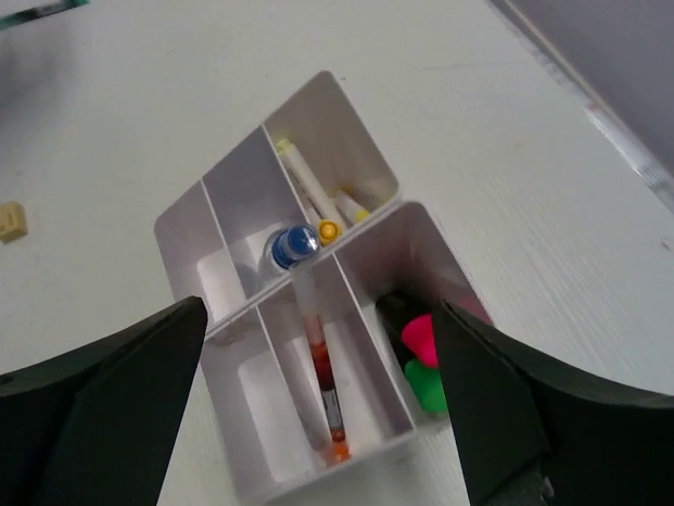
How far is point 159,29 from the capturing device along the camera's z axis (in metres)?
0.475

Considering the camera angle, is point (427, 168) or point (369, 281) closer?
point (369, 281)

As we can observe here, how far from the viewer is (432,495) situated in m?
0.267

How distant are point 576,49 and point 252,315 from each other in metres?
0.379

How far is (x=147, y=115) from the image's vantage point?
426mm

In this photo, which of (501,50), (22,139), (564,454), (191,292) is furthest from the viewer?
(22,139)

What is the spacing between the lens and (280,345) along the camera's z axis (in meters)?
0.303

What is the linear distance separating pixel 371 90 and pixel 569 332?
0.270 m

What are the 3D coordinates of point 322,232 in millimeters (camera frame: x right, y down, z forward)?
(-7, -10, 215)

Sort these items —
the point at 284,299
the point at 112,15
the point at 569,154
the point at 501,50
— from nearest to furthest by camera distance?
the point at 284,299, the point at 569,154, the point at 501,50, the point at 112,15

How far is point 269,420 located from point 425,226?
7.14 inches

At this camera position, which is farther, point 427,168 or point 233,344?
point 427,168

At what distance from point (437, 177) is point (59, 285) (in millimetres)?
336

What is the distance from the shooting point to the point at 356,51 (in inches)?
16.80

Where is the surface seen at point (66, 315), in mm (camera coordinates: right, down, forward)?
(-225, 52, 349)

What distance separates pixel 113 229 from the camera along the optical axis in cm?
37.7

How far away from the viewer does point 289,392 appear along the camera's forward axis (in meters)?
0.296

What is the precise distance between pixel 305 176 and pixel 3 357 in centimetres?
29.1

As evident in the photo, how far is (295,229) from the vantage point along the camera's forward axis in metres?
0.213

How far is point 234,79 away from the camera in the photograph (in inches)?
16.96

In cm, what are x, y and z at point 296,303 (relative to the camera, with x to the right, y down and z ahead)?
(-2.4, 3.0, 25.4)

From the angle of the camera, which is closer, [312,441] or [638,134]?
[312,441]

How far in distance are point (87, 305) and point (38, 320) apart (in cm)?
4.3
